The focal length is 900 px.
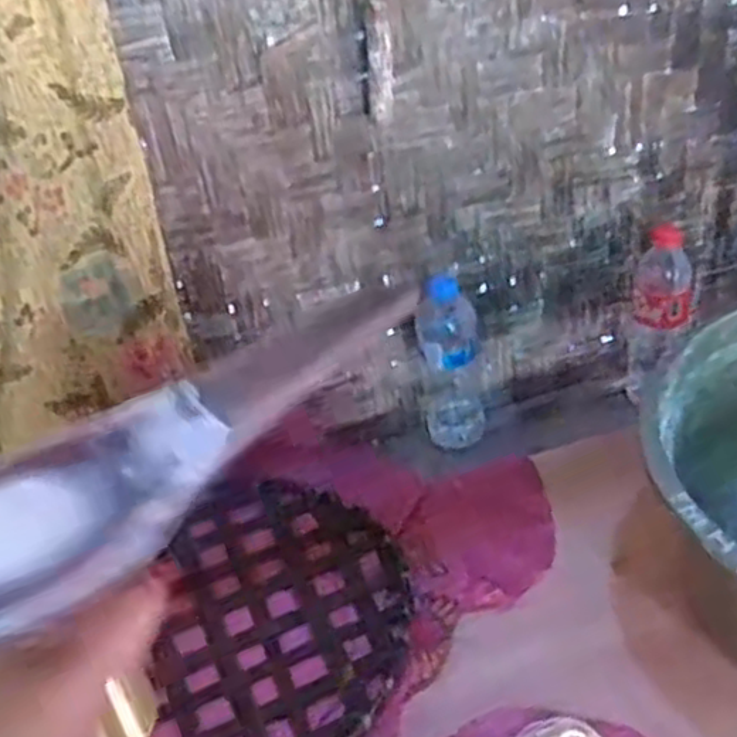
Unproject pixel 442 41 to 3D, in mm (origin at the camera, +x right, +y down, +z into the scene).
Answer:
(76, -318, 892)

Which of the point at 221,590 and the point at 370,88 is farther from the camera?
the point at 370,88

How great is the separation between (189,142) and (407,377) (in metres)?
0.360

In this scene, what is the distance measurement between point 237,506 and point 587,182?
0.526 metres

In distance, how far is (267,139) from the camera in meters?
0.903

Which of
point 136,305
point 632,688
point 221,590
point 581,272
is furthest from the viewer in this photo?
point 581,272

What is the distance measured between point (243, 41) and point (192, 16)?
0.046m

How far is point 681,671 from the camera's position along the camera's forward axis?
2.224ft

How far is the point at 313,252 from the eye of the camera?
3.199 feet

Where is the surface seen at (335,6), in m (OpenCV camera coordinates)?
(-0.026, -0.328, 0.849)

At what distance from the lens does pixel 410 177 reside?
3.157 feet

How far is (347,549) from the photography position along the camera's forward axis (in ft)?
2.689

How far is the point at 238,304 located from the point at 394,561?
34.0 cm

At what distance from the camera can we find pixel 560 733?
640 millimetres

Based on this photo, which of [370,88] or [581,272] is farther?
[581,272]

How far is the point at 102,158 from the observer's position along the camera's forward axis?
0.814m

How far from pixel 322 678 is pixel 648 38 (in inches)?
28.37

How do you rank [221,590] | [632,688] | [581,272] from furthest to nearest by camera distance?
[581,272] > [221,590] > [632,688]

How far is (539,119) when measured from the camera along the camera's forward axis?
3.163 feet

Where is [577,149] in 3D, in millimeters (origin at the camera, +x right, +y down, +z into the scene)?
(235, -244, 993)

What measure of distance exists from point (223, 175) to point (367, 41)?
189 mm

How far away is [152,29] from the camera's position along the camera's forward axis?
0.826m
